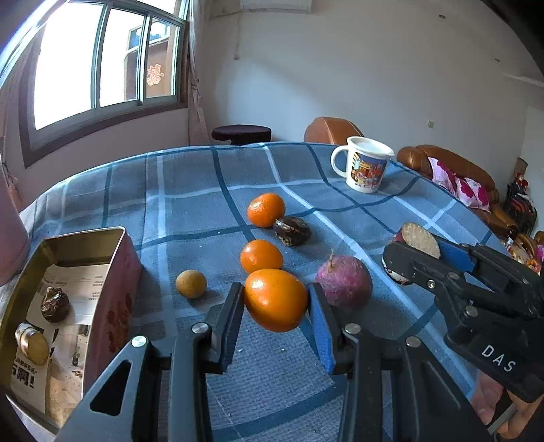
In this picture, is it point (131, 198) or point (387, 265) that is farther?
point (131, 198)

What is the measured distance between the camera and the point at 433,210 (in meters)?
0.310

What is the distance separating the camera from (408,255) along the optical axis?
10.1 cm

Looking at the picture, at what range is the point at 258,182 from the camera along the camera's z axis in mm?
364

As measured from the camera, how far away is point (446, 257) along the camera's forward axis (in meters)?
0.110

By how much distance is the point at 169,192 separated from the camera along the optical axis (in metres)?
0.303

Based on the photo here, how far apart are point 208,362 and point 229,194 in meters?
0.286

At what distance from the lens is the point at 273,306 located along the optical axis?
3.99 inches

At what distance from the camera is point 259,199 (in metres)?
0.255

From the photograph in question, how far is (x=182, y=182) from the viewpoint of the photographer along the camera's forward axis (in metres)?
0.318

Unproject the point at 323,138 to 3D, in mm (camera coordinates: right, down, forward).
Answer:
(348, -670, 1330)

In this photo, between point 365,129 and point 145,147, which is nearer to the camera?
point 145,147

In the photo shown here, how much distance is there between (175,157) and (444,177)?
2.416 meters

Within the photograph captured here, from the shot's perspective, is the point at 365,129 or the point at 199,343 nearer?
the point at 199,343

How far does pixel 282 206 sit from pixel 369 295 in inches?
5.87

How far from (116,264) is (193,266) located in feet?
0.265

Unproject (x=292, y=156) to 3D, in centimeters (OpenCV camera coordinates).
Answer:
(3.8, -15.8, 40.5)
